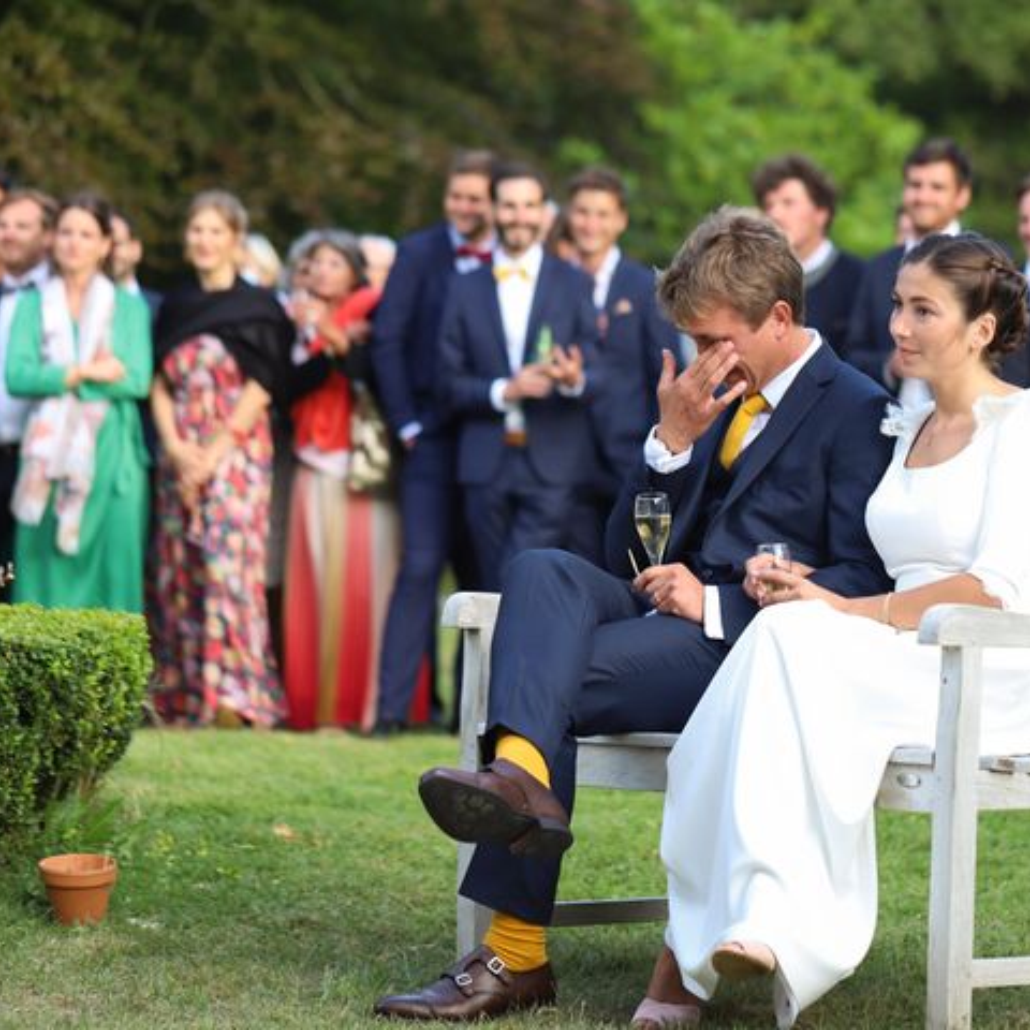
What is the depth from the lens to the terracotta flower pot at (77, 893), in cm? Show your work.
Opposite edges: (39, 873), (118, 873)
Physical size across the line of sight ≈ 20.4 cm
Size in the image = 118 − 39 = 79 px
Focal length ≈ 2590 px
Distance from the camera = focal length × physical size / size in the image = 2590 × 20.4 / 79 = 668.8 cm
